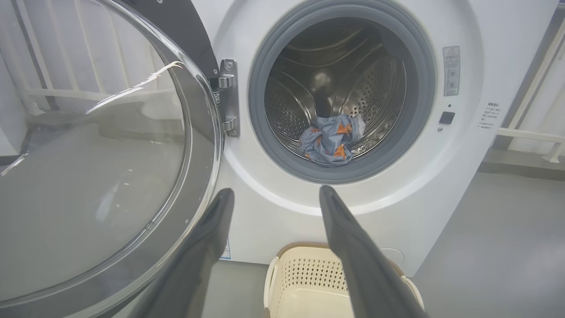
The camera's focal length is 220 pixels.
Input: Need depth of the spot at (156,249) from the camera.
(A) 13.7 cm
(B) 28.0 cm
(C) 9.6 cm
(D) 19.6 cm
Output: (B)
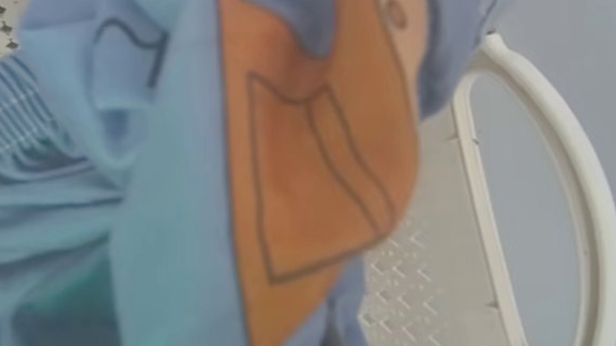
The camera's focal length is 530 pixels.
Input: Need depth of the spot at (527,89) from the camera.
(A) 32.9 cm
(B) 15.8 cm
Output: (B)
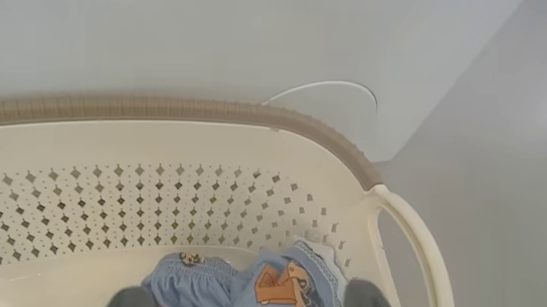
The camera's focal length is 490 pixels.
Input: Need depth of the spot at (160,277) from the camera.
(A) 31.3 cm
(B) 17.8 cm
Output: (A)
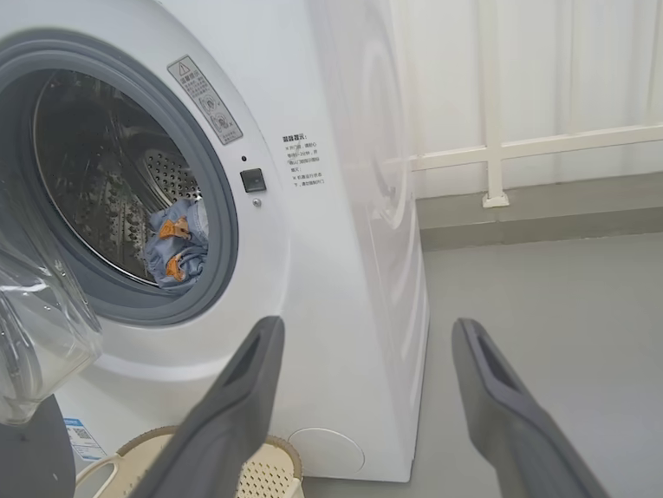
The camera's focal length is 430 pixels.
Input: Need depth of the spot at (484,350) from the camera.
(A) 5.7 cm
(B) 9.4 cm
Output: (B)
